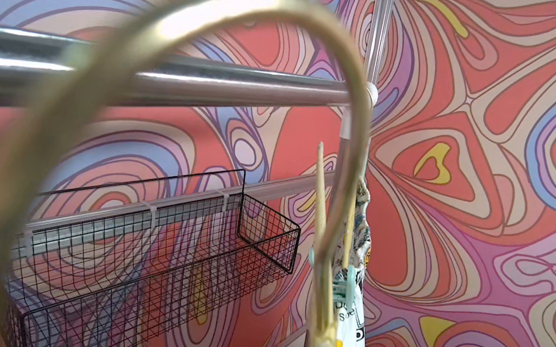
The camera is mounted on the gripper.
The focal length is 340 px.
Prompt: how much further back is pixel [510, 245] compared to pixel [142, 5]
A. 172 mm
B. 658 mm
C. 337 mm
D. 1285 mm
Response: A.

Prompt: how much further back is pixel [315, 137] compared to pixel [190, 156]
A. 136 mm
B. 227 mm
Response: B.

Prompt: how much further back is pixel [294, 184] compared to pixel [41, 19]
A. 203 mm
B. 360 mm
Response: B.

